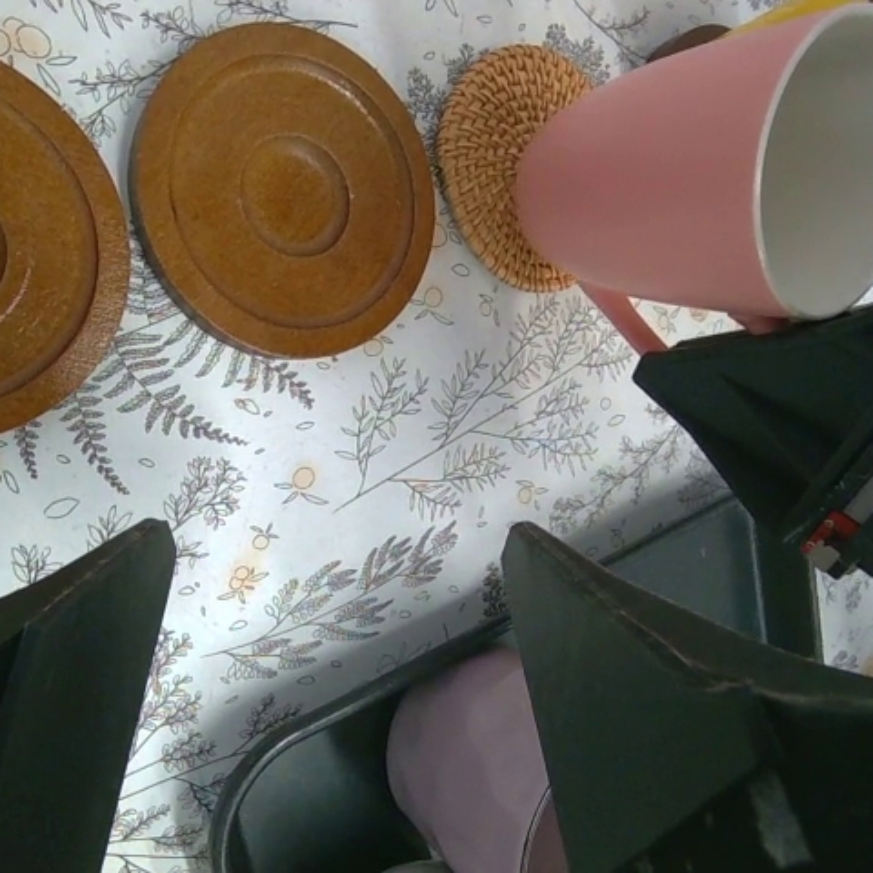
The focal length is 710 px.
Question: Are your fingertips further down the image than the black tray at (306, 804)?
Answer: No.

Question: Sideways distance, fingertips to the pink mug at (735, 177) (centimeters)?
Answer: 10.2 centimeters right, roughly.

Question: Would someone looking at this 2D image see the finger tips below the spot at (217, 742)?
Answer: No.

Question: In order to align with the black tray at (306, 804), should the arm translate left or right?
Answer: left

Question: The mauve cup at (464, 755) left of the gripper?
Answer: No.

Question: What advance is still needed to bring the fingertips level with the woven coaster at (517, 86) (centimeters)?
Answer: 21.1 centimeters.

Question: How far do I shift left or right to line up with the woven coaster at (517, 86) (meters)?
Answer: I'd say 0.070 meters right.

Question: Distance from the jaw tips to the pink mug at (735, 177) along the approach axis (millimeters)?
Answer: The pink mug at (735, 177): 87 millimeters.

